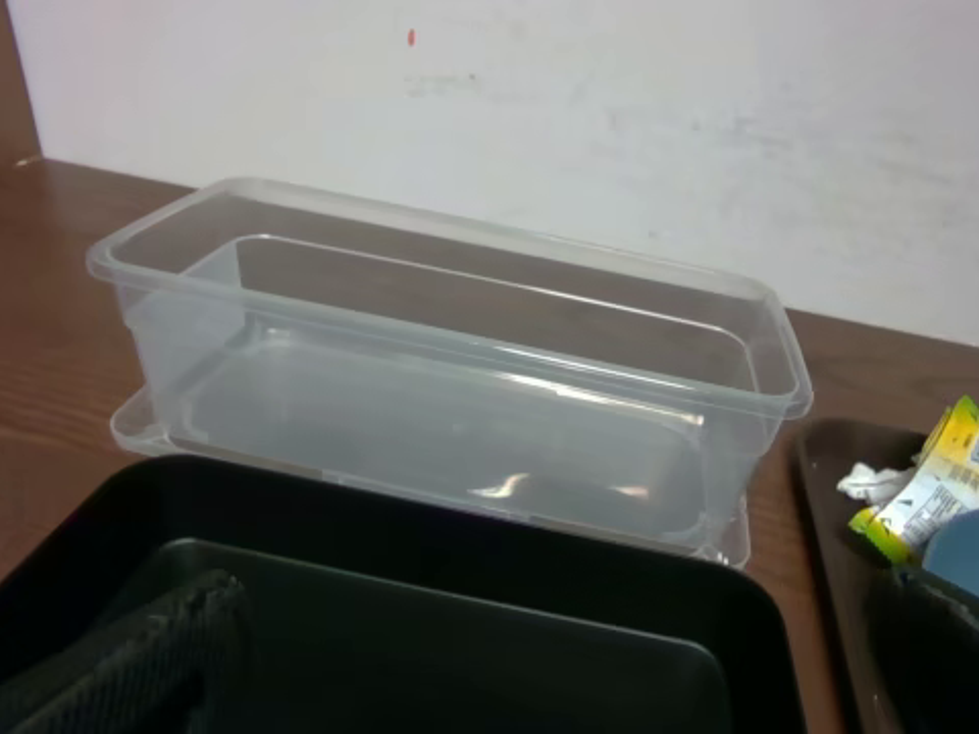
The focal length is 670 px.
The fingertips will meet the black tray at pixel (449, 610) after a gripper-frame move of 4.5 cm to the left, 14.4 cm down and 13.6 cm forward.
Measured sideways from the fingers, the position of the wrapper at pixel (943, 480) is 20.5 cm to the right.
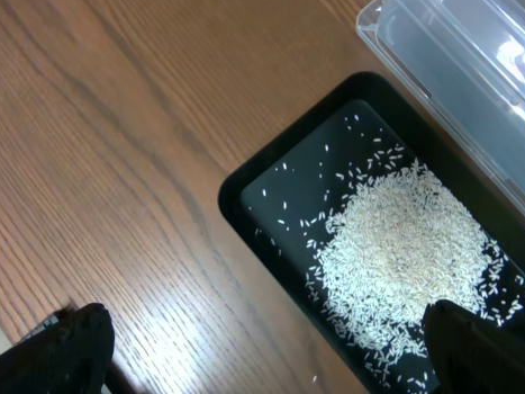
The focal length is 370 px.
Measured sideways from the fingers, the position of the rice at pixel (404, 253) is 12.8 cm to the right.
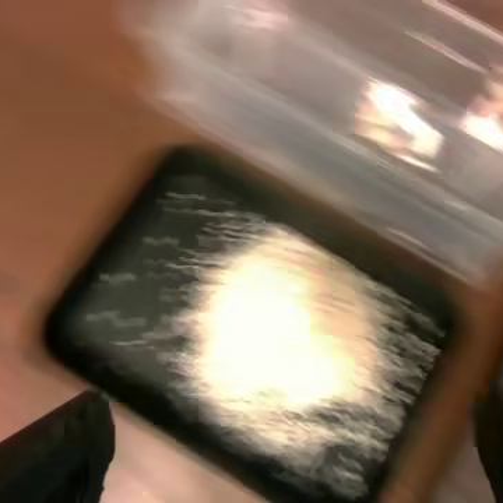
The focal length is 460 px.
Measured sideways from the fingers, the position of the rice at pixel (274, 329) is 1.3 cm to the left.
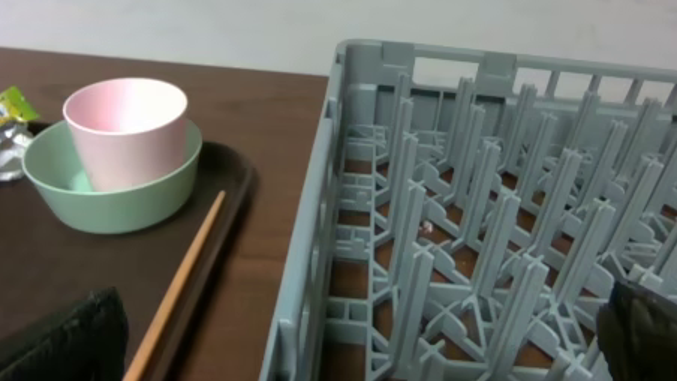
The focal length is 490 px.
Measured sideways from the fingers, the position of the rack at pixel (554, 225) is 13.6 cm to the right.
